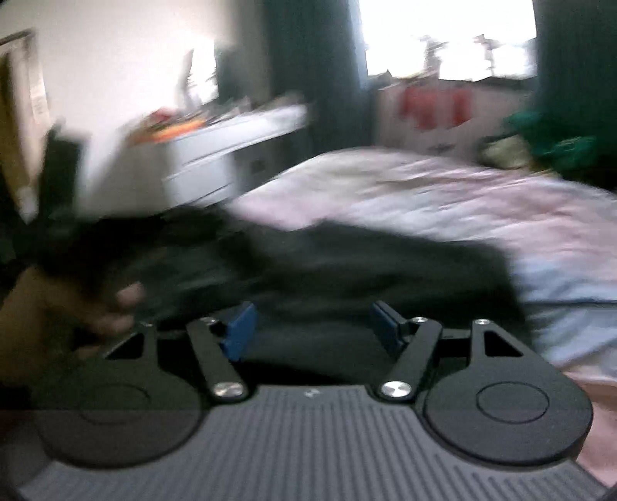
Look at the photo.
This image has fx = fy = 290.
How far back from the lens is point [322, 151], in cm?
228.3 cm
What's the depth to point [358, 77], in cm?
184.3 cm
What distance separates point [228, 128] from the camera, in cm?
147.9 cm
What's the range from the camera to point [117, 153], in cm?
135.3 cm
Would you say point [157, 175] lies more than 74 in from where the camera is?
no
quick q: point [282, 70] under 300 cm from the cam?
yes
